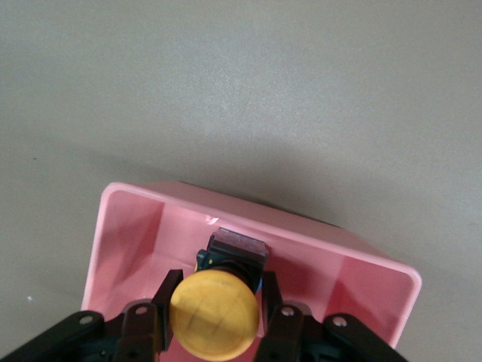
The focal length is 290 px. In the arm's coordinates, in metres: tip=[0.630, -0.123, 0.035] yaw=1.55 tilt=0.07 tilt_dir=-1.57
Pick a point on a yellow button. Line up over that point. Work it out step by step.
Yellow button: at (213, 312)
Spot straight below the gripper: (223, 288)
Offset right in the image: about 0.002 m
Offset up in the image: about 0.011 m (as if seen from straight overhead; perspective puts the point's pixel below the landing spot)
Image right, in the arm's axes = (cos(yaw), sin(yaw)) = (cos(1.55), sin(1.55)) = (0.021, 1.000)
Image up, in the arm's axes = (-sin(yaw), cos(yaw)) = (-1.000, 0.021)
Move = offset right * image right + offset up * image up = 0.002 * (0.021, 1.000) + 0.011 * (-1.000, 0.021) = (-0.011, 0.002) m
New position = tip + move = (0.630, -0.123) + (-0.011, 0.002) = (0.619, -0.121) m
Distance to move = sqrt((-0.011)^2 + 0.002^2) = 0.011 m
Lined up to begin with (within 0.02 m)? 0.011 < 0.02, so yes
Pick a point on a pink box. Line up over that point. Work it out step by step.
Pink box: at (153, 229)
Spot straight below the gripper: (223, 288)
Offset right in the image: about -0.050 m
Offset up in the image: about 0.026 m
Image right, in the arm's axes = (cos(yaw), sin(yaw)) = (cos(1.55), sin(1.55)) = (0.021, 1.000)
Image up, in the arm's axes = (-sin(yaw), cos(yaw)) = (-1.000, 0.021)
Move = offset right * image right + offset up * image up = -0.050 * (0.021, 1.000) + 0.026 * (-1.000, 0.021) = (-0.027, -0.049) m
New position = tip + move = (0.630, -0.123) + (-0.027, -0.049) = (0.603, -0.172) m
Distance to move = sqrt((-0.027)^2 + (-0.049)^2) = 0.056 m
Lined up to begin with (within 0.02 m)? 0.056 >= 0.02, so no
